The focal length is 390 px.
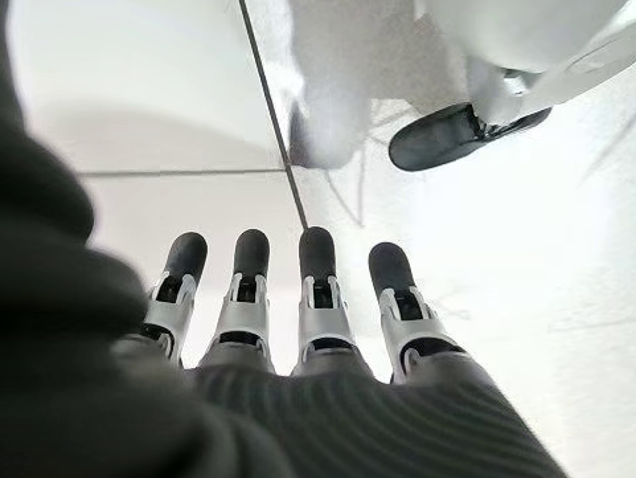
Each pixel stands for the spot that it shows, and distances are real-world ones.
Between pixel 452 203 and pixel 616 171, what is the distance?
0.169 meters

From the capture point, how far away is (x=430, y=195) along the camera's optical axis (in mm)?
554

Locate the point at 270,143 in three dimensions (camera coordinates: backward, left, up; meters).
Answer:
(-0.480, 0.059, 0.117)

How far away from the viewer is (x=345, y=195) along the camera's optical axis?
1.902 ft

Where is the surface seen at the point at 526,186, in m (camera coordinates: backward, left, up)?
(-0.527, -0.248, 0.063)

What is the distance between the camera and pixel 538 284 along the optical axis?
0.540 meters

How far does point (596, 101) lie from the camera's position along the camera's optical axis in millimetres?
500

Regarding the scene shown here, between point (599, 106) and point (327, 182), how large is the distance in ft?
1.041

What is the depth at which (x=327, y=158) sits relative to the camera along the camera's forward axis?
0.578m

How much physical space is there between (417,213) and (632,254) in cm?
23.6

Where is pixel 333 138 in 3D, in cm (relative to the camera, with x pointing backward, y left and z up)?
(-57.1, -2.0, 14.2)

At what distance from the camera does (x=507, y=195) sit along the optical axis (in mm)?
533

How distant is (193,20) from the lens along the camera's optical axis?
0.414 meters

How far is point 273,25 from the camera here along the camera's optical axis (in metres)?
0.569

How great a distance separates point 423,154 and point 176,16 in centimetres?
32.4

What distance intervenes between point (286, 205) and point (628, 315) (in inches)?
16.59

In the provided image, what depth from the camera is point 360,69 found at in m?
0.548

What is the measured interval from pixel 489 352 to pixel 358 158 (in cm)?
31.5
